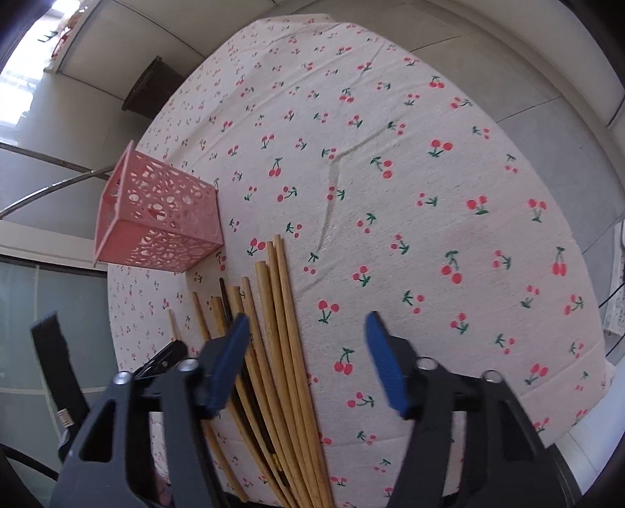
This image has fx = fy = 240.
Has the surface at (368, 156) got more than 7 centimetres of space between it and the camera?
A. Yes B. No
A.
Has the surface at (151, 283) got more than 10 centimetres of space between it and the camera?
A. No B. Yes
B.
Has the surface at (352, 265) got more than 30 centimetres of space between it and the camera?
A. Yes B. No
B.
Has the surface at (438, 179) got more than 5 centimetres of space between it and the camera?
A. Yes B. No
A.
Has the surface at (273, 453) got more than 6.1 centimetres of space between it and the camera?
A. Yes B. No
A.
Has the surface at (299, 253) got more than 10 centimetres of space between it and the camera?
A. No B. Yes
B.
